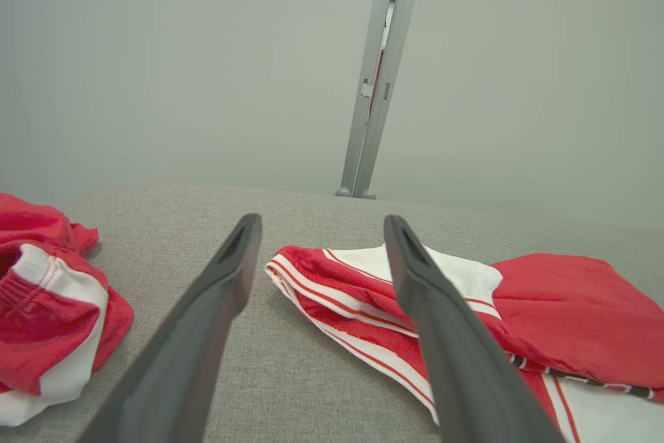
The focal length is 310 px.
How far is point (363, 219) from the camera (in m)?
0.402
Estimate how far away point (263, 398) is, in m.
0.194
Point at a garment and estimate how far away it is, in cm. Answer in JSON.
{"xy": [22, 315], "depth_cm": 15.1}
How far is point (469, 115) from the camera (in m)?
0.692
